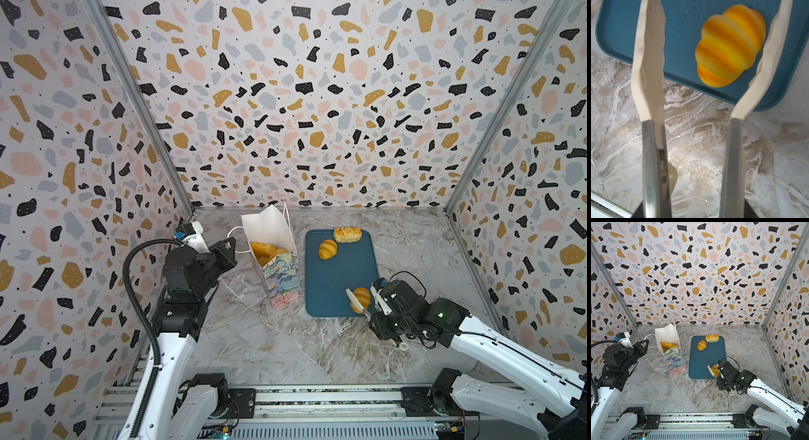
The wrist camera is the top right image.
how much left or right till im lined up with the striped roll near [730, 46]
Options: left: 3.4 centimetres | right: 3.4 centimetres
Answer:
right: 3.4 centimetres
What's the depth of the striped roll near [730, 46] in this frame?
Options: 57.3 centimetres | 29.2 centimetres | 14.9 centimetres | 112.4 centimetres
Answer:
14.9 centimetres
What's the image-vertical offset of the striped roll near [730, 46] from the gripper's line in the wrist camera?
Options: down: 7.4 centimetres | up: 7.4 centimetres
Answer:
up: 7.4 centimetres
